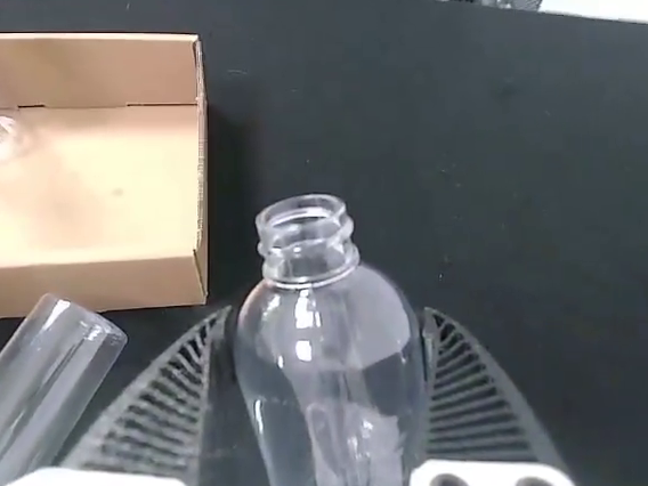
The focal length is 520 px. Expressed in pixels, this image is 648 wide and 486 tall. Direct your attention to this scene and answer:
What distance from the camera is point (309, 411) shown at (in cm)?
10.8

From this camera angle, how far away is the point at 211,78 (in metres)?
0.336

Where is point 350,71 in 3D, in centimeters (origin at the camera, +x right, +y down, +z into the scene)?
(1.8, -11.5, 34.4)

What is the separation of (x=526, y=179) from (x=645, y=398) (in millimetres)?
129

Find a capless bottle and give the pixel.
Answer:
(302, 237)

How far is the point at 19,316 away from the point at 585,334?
27.8cm

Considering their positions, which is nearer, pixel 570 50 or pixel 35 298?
pixel 35 298

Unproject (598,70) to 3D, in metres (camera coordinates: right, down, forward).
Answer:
(0.186, -0.117, 0.352)

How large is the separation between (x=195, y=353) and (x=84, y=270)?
0.426 feet

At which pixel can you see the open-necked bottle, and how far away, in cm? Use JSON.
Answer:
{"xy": [327, 335], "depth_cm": 10.8}

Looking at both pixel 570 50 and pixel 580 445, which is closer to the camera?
pixel 580 445

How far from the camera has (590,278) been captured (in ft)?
0.902

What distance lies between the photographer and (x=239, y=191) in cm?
29.5

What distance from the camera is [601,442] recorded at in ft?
0.777

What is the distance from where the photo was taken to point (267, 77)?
338 millimetres

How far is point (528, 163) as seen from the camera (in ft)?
1.017

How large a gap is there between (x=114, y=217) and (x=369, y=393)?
0.716 ft

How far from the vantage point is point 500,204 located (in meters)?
0.295

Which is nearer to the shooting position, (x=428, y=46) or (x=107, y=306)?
(x=107, y=306)
